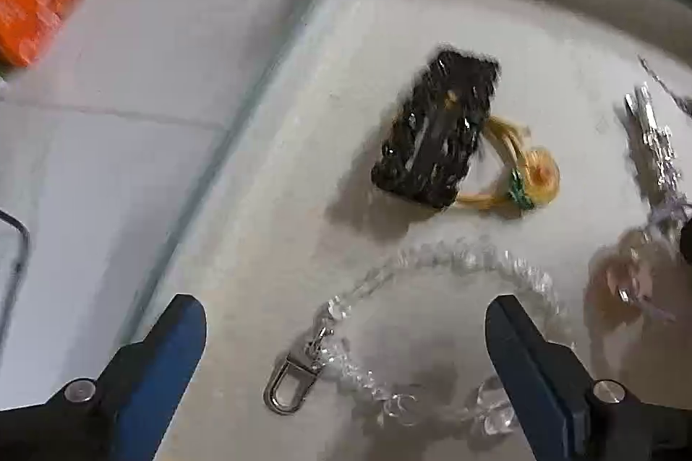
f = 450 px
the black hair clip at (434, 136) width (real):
2.9 cm
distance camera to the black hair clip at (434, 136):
14.4 cm
